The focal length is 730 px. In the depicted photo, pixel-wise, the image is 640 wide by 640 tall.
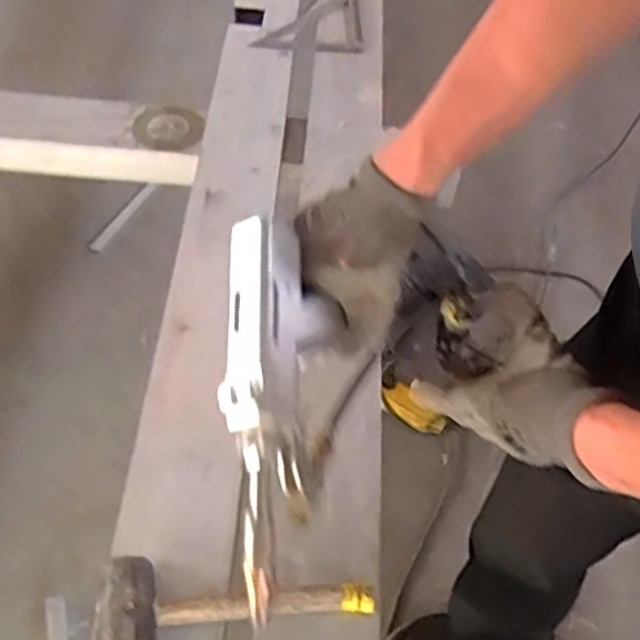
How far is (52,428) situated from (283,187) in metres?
0.704

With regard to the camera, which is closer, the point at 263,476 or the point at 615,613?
the point at 263,476

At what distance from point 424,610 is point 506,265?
0.823m

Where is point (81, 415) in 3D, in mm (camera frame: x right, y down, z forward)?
(-477, 191, 1482)

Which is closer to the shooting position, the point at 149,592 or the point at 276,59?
the point at 149,592

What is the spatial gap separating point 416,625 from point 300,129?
2.707 ft

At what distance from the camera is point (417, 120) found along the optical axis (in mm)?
494

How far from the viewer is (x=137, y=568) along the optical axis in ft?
2.285

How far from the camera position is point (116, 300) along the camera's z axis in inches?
61.83

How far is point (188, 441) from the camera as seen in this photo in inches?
33.42

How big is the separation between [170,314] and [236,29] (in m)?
0.639

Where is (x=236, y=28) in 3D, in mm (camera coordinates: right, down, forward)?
(-149, -524, 1332)

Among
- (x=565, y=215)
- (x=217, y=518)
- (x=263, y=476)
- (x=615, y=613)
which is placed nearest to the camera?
(x=263, y=476)

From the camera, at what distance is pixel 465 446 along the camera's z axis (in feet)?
4.345

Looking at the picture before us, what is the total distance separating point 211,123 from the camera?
115.4cm

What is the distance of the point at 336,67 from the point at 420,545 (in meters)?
0.837

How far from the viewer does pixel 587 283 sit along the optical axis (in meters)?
1.678

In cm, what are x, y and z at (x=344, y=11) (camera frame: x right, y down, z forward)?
(4.6, -57.4, 137.3)

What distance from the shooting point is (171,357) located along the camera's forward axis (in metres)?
0.907

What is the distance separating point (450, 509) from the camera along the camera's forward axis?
1.280m

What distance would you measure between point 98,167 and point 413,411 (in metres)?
0.719

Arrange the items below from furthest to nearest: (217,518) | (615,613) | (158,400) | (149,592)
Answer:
1. (615,613)
2. (158,400)
3. (217,518)
4. (149,592)

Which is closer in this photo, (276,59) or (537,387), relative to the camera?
(537,387)
